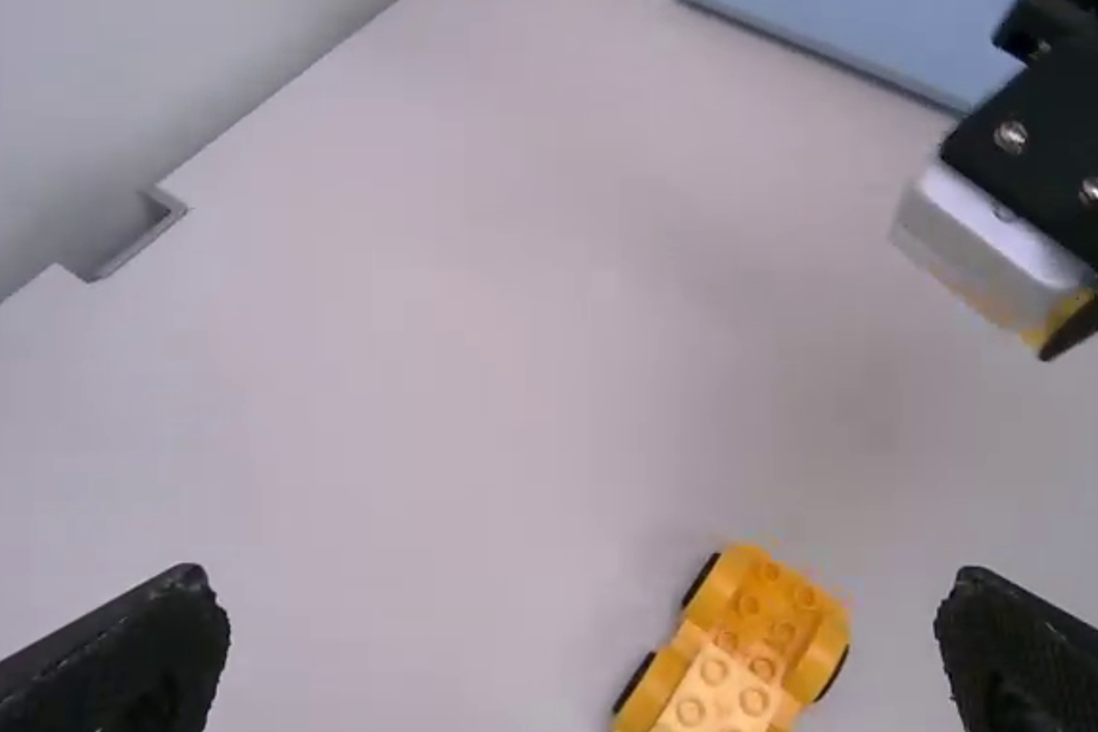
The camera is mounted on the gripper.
Q: Distance of the held block from the lens, in cm? Format: JSON
A: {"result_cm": 15.8}
Q: Please, the length of the held block, in cm? Format: JSON
A: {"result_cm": 4.1}
